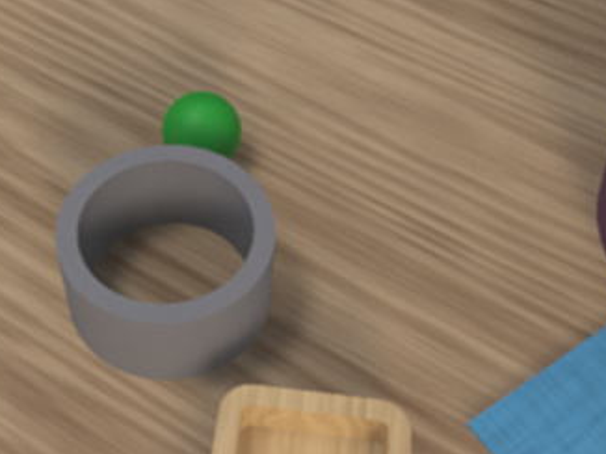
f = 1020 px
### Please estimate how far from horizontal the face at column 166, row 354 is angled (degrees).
90 deg

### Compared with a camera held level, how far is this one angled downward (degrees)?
54 deg

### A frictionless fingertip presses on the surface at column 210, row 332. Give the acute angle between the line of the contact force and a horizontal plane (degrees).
0 deg

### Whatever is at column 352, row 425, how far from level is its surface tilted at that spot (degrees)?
89 deg

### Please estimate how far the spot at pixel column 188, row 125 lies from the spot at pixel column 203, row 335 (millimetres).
114 mm

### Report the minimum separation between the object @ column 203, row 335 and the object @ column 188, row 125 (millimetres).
15 mm

